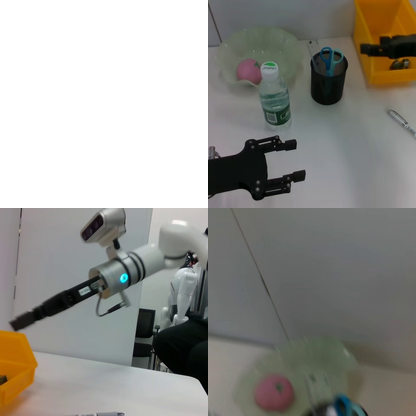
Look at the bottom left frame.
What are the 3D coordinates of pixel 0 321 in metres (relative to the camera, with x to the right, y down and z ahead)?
(-0.310, 0.029, 0.798)

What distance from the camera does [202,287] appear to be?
1.94 metres

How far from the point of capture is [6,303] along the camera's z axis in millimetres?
822

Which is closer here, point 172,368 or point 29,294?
point 29,294

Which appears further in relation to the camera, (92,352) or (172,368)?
(172,368)

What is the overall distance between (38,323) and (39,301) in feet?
0.24

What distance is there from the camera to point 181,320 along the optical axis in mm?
1860

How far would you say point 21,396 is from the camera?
528 mm

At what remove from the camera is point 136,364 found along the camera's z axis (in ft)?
8.96

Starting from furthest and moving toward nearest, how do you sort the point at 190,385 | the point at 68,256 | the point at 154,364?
the point at 154,364, the point at 68,256, the point at 190,385

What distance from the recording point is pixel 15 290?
33.63 inches

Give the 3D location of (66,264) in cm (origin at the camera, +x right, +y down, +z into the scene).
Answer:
(-11.8, -14.8, 82.5)

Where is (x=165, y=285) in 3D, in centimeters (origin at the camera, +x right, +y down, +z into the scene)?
(63.8, -27.1, 272.5)

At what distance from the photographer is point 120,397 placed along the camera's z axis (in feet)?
1.90

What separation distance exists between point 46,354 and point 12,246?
0.35 meters

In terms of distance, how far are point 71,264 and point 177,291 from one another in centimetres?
134.8

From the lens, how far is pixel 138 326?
274.1 cm

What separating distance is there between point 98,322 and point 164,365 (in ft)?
4.89

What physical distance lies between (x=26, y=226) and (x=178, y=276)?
1.40 meters

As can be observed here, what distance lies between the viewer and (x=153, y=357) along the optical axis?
2.69 meters

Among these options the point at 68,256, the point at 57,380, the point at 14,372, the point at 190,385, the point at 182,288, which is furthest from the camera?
the point at 182,288

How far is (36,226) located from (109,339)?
419 millimetres

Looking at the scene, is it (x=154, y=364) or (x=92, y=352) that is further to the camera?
(x=154, y=364)
